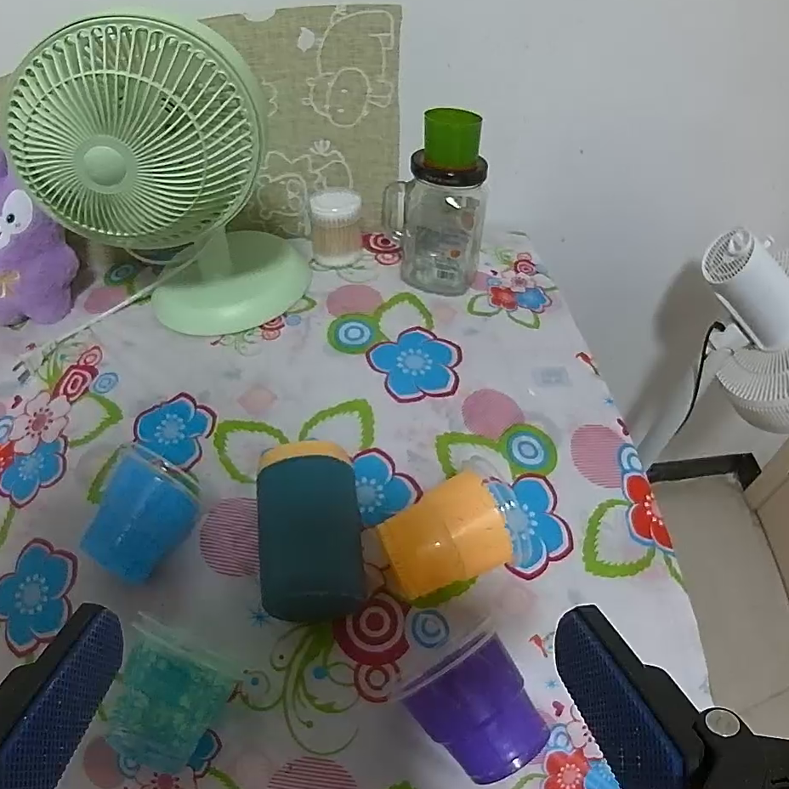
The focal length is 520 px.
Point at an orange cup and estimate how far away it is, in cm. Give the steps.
Pixel: (449, 534)
Edge pixels: (388, 565), (499, 510)
Span in the image = sqrt((499 - 388)^2 + (565 - 510)^2) = 124 px
Real span ≈ 7.3 cm
Distance = focal length * real span / span in the image = 520 * 7.3 / 124 = 30.6 cm
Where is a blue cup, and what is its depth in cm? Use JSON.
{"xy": [140, 514], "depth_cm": 32.2}
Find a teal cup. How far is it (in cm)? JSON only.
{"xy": [166, 695], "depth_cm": 24.9}
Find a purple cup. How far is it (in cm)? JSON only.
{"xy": [479, 708], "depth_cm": 23.8}
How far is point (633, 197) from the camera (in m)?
0.55
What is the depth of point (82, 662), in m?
0.09
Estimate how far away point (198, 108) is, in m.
0.28
